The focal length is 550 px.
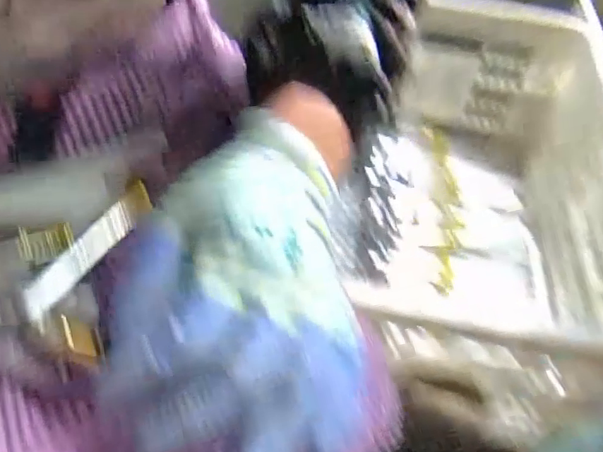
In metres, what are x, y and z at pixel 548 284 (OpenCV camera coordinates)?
(0.301, 0.071, 0.676)

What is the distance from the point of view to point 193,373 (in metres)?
0.20

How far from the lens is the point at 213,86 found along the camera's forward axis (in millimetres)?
352

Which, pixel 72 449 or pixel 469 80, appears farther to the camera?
pixel 469 80

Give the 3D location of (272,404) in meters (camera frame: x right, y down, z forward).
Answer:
(-0.011, 0.066, 0.207)

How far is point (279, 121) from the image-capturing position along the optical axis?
26.9 cm

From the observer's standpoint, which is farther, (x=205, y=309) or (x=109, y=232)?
(x=109, y=232)

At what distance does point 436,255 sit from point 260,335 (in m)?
0.49

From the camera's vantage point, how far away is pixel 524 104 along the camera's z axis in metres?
0.80

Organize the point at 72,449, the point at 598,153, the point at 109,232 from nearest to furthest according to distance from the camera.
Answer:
the point at 72,449, the point at 109,232, the point at 598,153

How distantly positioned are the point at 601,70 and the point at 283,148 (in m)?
0.55

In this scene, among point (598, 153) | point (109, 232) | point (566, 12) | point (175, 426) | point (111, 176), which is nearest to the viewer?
point (175, 426)

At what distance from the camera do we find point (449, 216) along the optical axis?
2.330ft

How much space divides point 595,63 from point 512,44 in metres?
0.14

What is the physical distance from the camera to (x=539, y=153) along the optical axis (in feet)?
2.48

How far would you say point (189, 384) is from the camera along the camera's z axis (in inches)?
8.05

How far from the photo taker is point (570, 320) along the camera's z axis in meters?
0.63

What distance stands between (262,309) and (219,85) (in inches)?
7.46

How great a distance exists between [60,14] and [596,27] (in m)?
0.70

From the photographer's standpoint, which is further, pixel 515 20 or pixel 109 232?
pixel 515 20

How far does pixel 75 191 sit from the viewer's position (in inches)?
12.07

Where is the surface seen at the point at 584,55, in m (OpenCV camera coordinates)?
(0.354, -0.213, 0.691)

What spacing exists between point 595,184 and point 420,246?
202 millimetres
